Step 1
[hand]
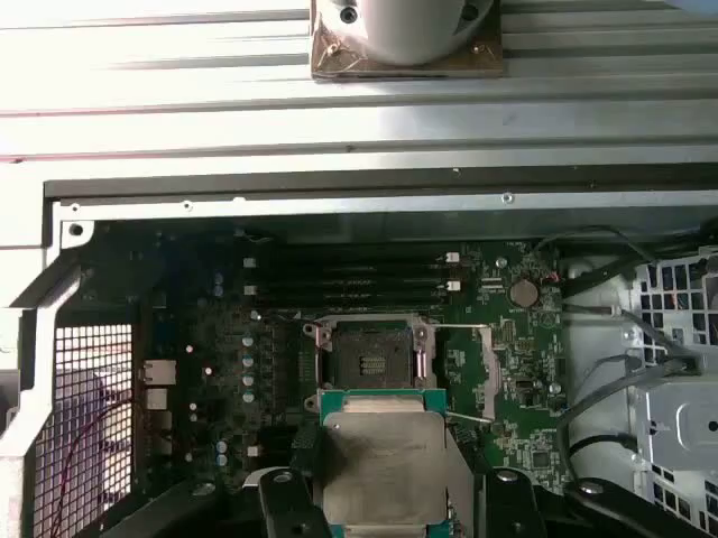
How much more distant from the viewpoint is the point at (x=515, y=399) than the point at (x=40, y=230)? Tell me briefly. Around 13.3 centimeters deeper.
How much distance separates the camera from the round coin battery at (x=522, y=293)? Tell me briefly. Approximately 32.9 centimeters.
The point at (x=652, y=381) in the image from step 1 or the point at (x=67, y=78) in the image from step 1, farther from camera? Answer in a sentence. That would be the point at (x=67, y=78) in the image from step 1.
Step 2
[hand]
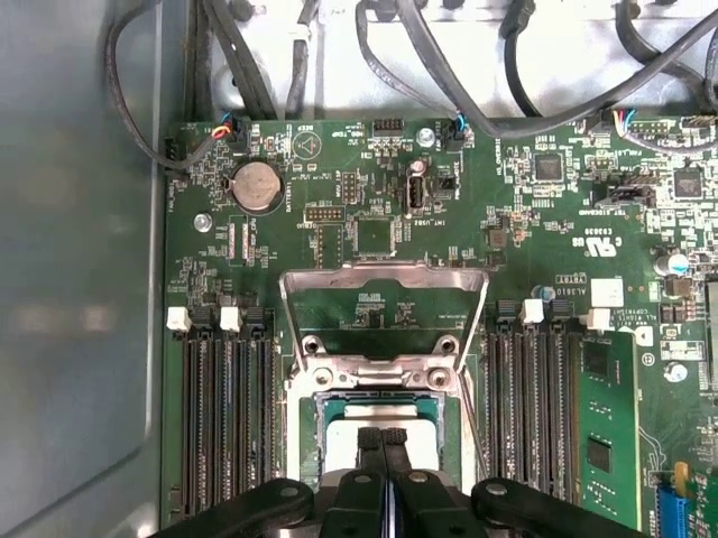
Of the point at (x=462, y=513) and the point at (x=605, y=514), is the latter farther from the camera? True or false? True
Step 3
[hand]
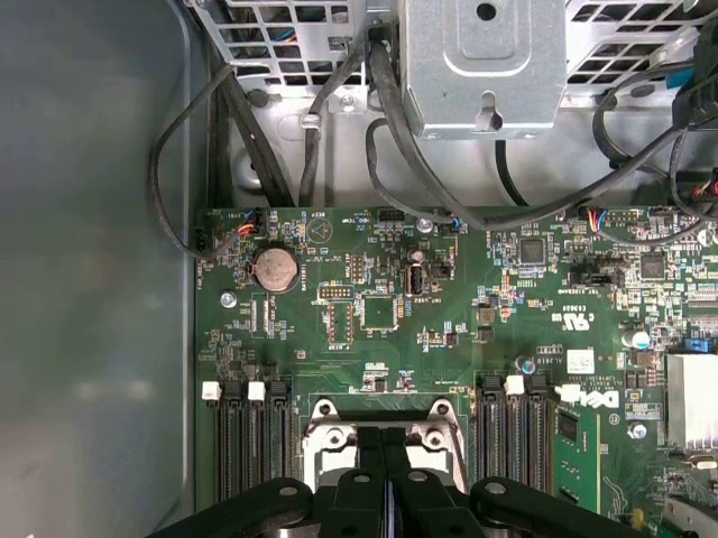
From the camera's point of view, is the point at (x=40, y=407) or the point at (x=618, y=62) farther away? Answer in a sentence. The point at (x=618, y=62) is further.
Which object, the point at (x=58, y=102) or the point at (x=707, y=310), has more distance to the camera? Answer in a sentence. The farther one is the point at (x=707, y=310).
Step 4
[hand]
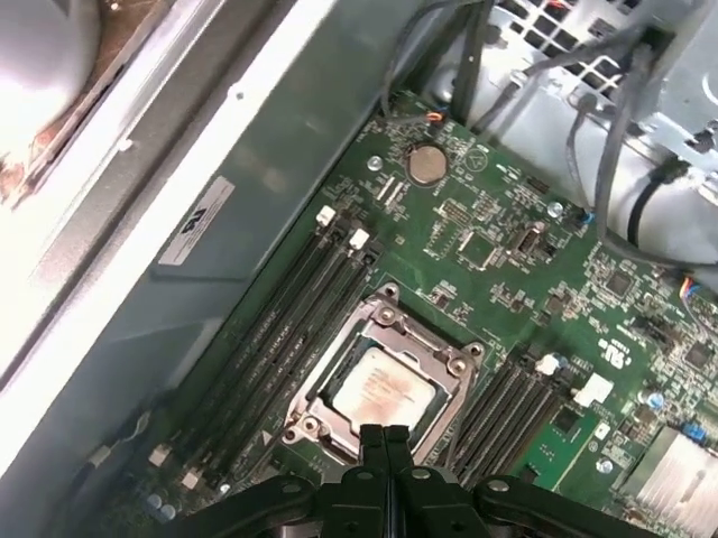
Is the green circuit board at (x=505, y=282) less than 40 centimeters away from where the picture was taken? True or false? True
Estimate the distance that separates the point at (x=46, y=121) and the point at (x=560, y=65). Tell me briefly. Close to 29.2 centimeters.
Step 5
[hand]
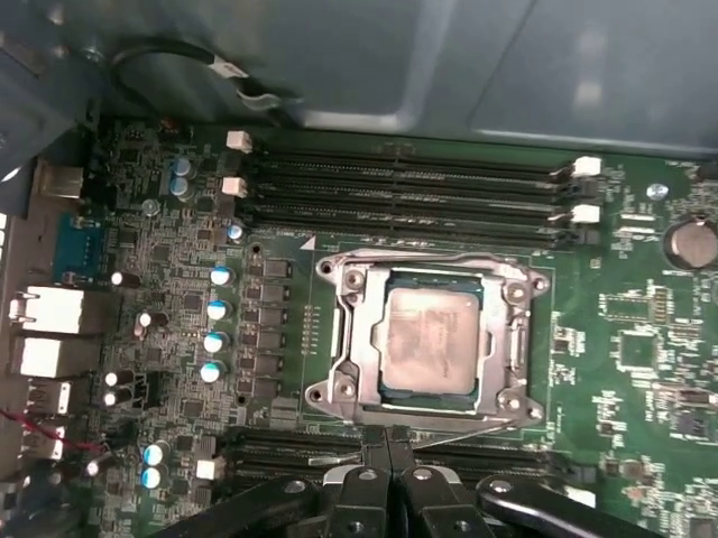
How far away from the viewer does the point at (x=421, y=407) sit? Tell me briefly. Close to 18.8 centimeters.
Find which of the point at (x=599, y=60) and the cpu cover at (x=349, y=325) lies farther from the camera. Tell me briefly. The cpu cover at (x=349, y=325), by depth.
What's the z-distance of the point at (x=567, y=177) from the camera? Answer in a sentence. I'd say 19.1 centimeters.
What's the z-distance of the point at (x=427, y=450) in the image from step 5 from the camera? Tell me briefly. Looks like 18.8 centimeters.
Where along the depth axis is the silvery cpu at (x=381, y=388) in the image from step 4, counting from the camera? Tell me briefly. Somewhere near 23.0 centimeters.
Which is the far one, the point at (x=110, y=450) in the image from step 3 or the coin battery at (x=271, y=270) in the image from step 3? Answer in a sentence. The farther one is the coin battery at (x=271, y=270) in the image from step 3.
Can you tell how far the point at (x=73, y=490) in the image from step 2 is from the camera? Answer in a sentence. I'd say 13.2 centimeters.
